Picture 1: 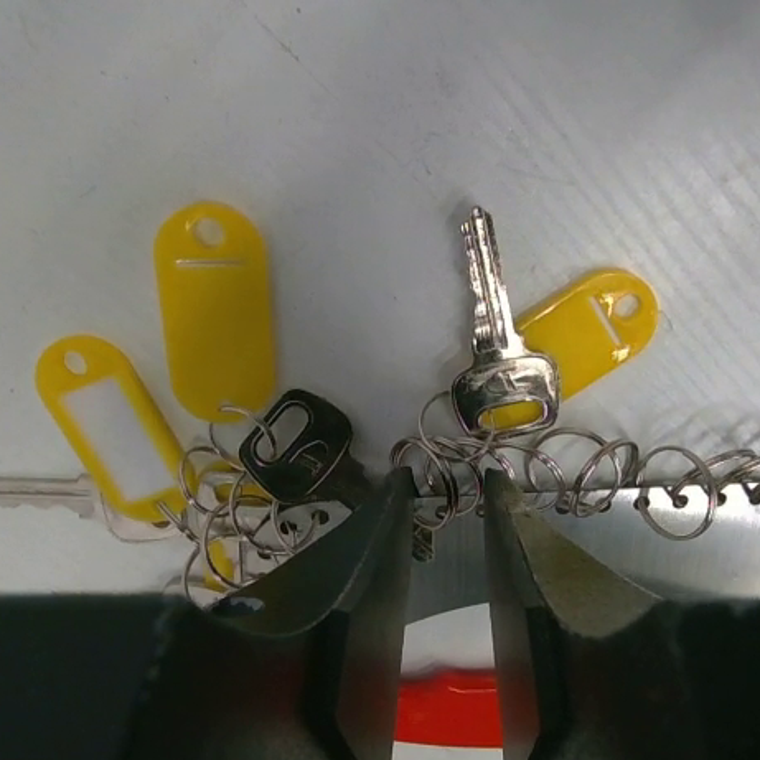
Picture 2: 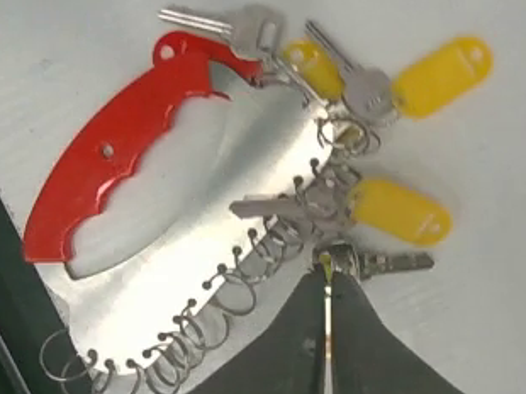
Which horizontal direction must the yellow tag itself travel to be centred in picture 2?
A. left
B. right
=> A.
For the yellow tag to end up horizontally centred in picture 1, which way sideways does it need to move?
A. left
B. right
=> B.
